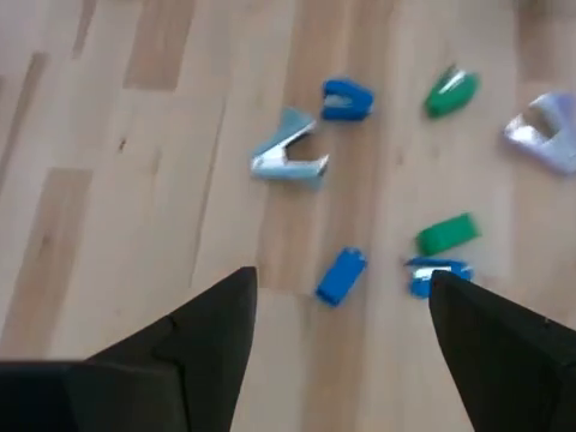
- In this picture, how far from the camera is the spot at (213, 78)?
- 31.7 cm.
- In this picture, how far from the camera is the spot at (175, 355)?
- 6.1 cm.
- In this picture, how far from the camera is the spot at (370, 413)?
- 24.5 cm.
